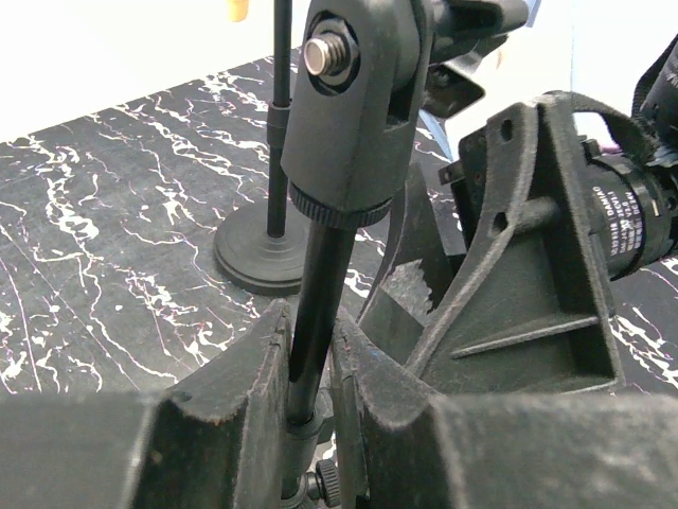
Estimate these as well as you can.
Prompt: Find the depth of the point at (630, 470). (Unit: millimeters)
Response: I'd estimate 31 mm.

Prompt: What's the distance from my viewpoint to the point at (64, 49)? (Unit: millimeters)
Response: Looks like 517 mm.

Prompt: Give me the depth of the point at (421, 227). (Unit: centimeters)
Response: About 20.8 cm from the camera.

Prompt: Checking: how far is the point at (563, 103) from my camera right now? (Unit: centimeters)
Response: I'd estimate 15.3 cm.

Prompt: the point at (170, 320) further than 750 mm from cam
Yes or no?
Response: no

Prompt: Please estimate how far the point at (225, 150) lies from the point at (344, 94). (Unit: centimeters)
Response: Best guess: 49.1 cm.

